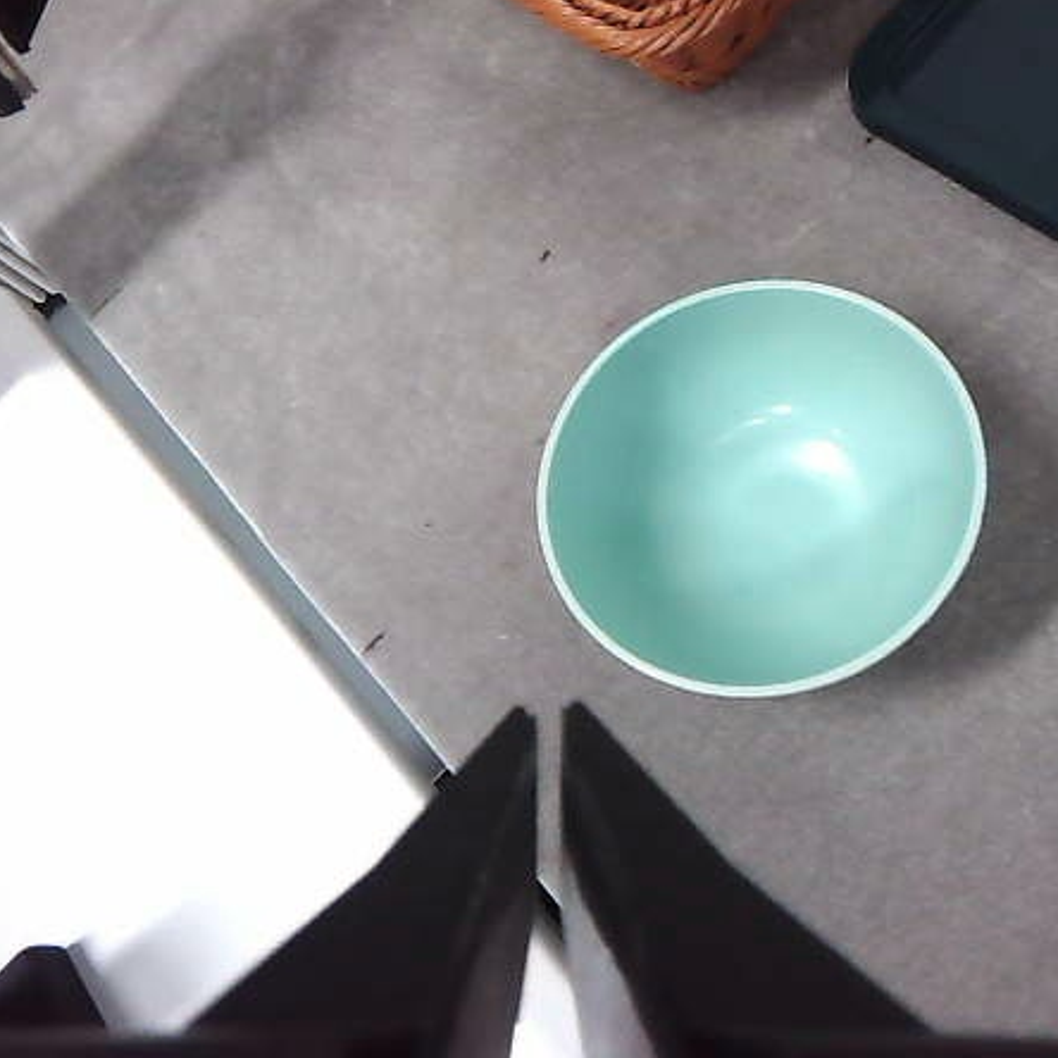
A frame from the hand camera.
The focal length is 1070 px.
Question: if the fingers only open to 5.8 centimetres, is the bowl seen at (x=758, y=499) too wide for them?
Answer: Yep.

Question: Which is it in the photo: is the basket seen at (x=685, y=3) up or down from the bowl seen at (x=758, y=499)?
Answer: up

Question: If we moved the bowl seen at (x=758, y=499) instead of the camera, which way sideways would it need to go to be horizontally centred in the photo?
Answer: left

